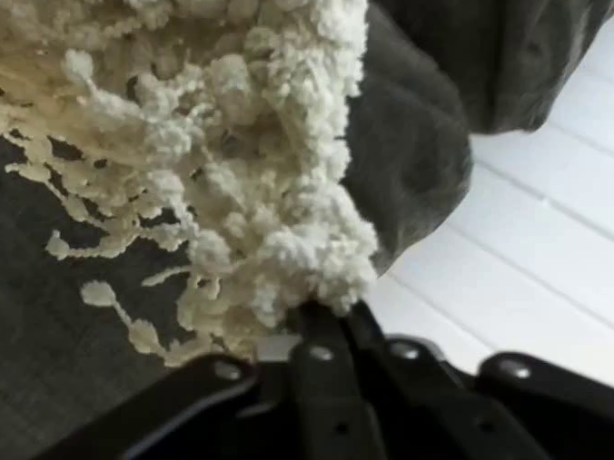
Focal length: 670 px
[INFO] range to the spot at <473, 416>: 10.3 cm
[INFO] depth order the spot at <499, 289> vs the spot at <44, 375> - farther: the spot at <499, 289>
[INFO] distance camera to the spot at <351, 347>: 13.5 cm
